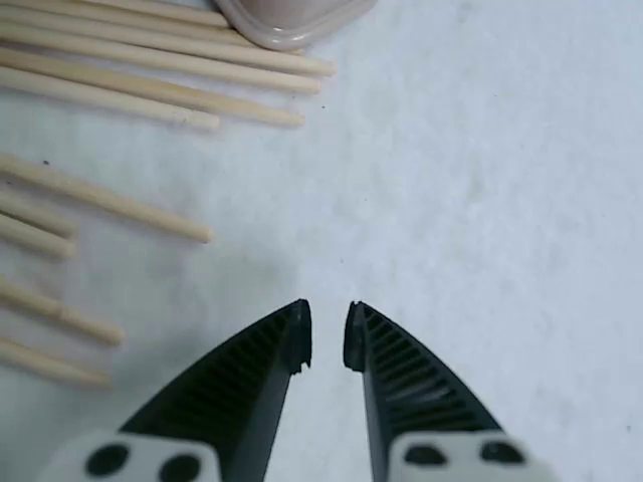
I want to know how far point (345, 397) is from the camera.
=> About 8.3 in.
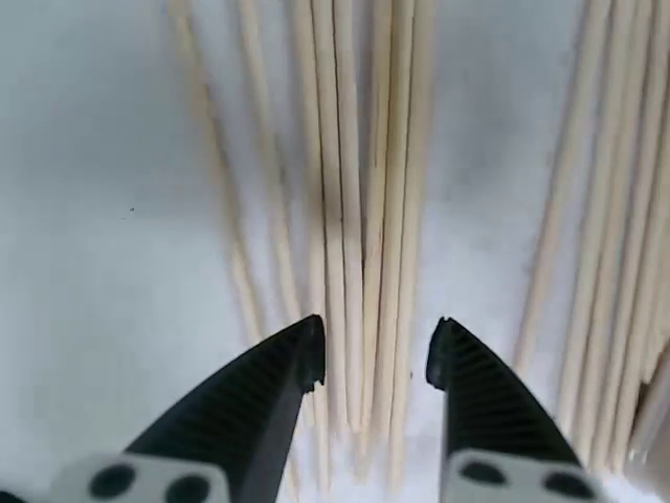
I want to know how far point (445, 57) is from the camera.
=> About 5.4 in.
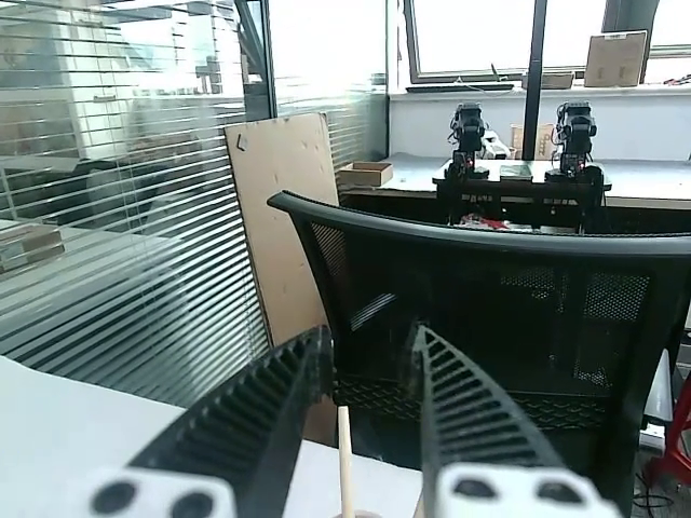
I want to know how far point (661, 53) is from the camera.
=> About 65.7 in.
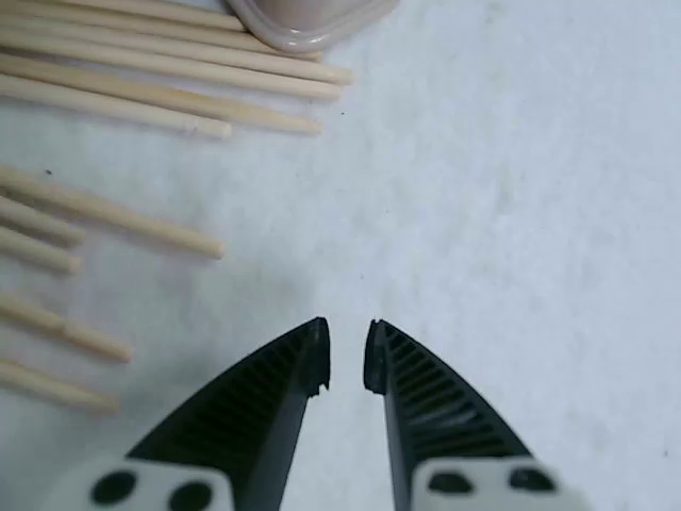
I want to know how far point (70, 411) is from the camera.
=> About 7.0 in.
